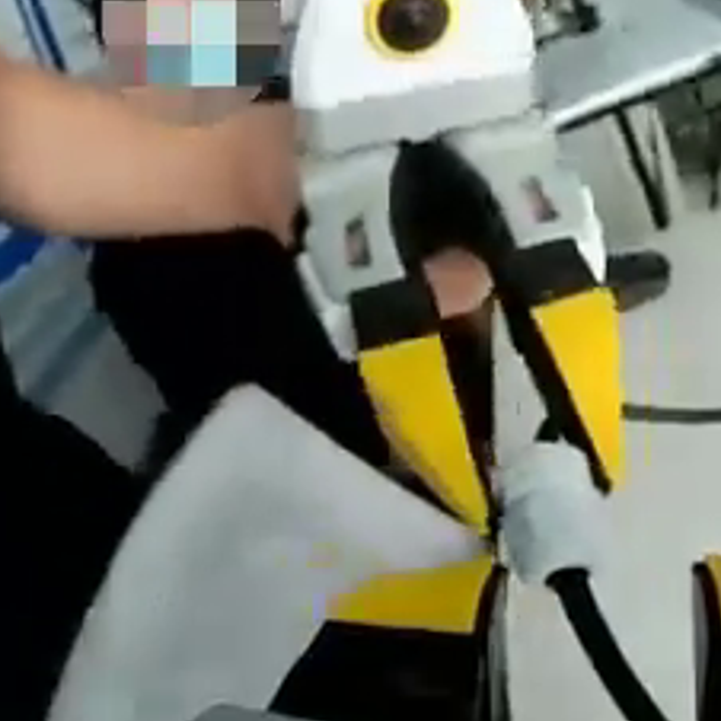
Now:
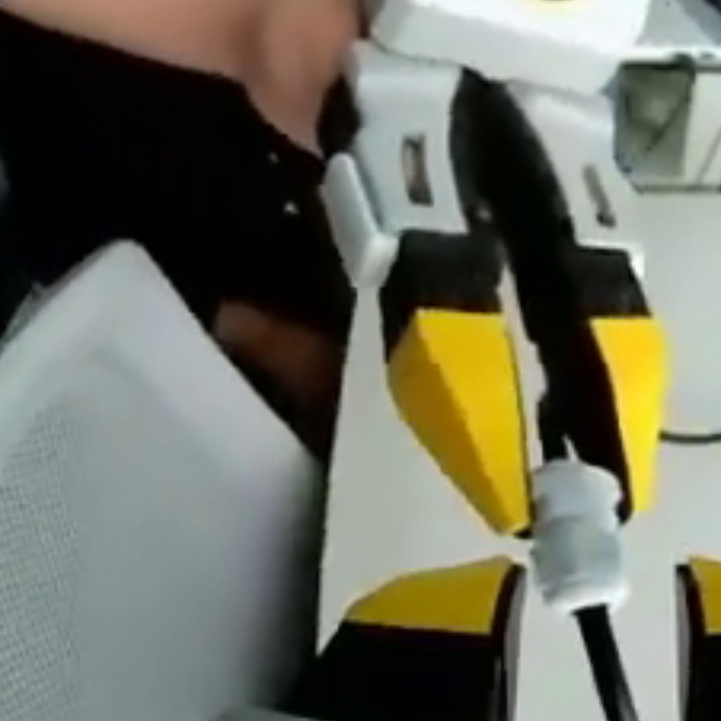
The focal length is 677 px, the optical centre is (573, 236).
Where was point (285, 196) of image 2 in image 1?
hidden
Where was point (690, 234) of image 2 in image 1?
out of view
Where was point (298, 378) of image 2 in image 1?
hidden
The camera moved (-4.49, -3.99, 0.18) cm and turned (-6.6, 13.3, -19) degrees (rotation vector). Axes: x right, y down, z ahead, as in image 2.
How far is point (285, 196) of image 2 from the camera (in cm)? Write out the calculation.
Match in image 1: hidden, so can't triangulate
Depth by eye: about 77.0 cm
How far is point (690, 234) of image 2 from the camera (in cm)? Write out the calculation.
Match in image 1: out of view, so can't triangulate
Depth by eye: about 60.6 cm
